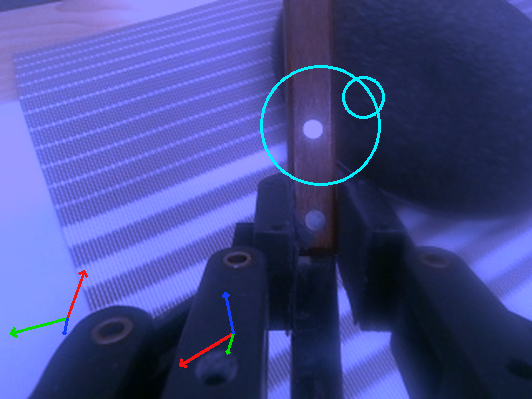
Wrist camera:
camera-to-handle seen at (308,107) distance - 3.9 in.
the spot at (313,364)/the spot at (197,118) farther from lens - The spot at (197,118).
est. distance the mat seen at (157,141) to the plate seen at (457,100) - 7.7 in.
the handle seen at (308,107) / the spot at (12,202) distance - 6.6 in.
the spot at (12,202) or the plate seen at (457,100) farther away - The plate seen at (457,100).
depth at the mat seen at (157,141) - 8.3 in.
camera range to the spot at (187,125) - 8.6 in.
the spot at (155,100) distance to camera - 8.8 in.
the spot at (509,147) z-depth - 8.7 in.
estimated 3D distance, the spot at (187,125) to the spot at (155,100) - 1.0 in.
